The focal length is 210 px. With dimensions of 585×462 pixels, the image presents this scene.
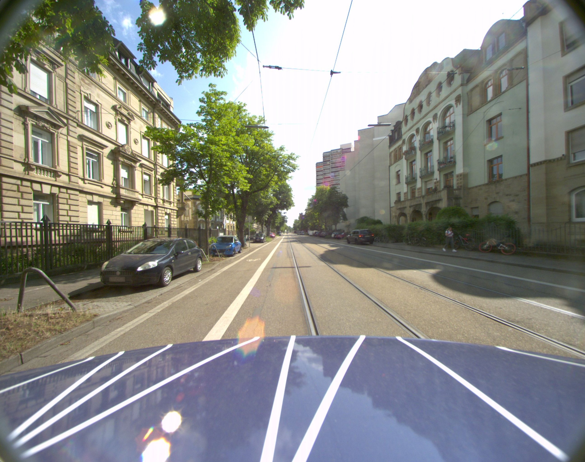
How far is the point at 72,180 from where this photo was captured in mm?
13763

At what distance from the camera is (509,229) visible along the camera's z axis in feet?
47.6

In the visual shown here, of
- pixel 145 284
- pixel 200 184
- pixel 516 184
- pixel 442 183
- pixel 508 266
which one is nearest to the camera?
pixel 145 284

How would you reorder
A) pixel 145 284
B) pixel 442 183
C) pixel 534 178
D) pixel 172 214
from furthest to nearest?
pixel 172 214, pixel 442 183, pixel 534 178, pixel 145 284

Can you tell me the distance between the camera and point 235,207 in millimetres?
20552

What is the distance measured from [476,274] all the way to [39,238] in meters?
15.5

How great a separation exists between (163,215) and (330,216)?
110 feet

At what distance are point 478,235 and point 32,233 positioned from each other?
75.7 ft

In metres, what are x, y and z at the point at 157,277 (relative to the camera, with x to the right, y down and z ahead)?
(-3.96, 1.30, 5.98)

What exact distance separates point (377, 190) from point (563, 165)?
28.2m

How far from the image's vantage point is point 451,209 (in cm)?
1614

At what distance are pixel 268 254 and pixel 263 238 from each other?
1754 centimetres

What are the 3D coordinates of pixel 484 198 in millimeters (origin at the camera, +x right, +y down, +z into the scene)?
(16834, -3051, 18110)

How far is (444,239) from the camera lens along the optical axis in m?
13.1

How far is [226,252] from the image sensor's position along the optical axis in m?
13.7

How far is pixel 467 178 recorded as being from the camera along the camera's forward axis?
1957 cm

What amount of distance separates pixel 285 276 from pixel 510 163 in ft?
66.6

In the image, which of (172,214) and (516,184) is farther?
(172,214)

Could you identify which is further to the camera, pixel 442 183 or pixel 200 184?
pixel 442 183

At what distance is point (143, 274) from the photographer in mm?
5846

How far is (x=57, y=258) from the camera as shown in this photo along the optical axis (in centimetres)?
793

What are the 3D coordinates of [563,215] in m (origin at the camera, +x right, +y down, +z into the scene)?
(17.14, -1.13, 13.05)

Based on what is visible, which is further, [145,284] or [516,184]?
[516,184]
